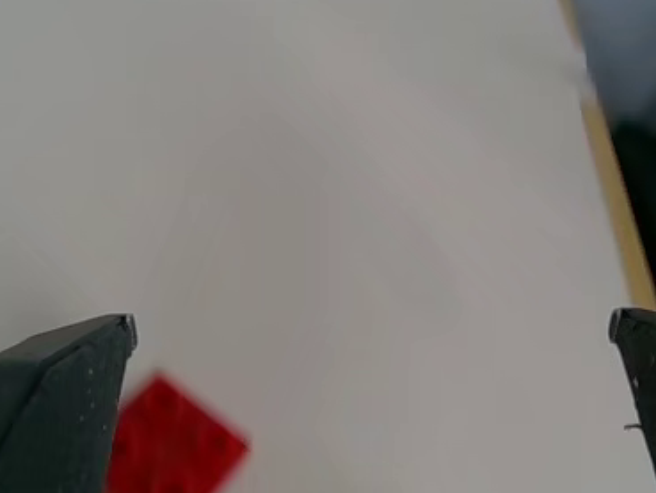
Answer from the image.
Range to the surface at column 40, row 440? around 2.8 inches
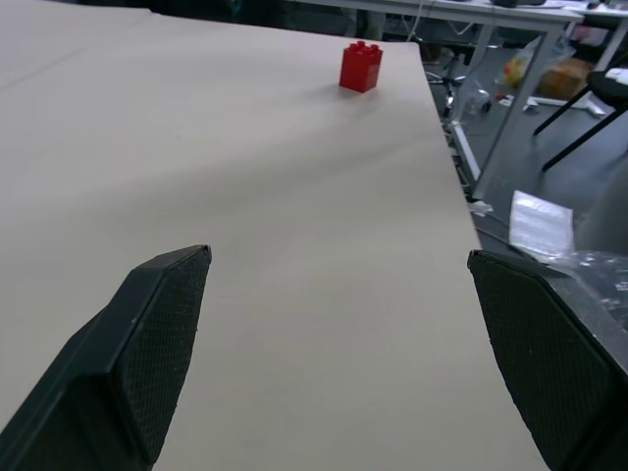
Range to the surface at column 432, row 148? around 13.0 inches
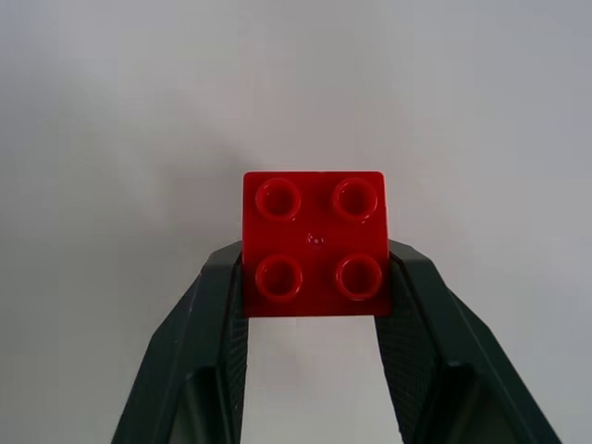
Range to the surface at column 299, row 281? around 3.0 inches
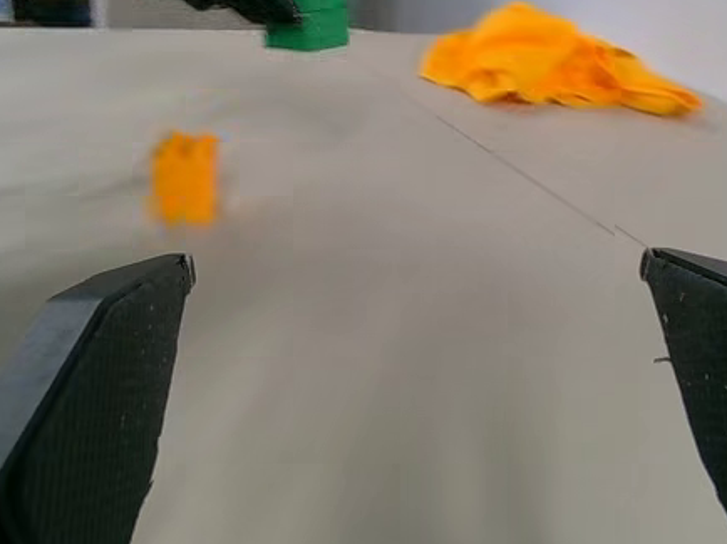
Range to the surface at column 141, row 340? around 3.3 inches
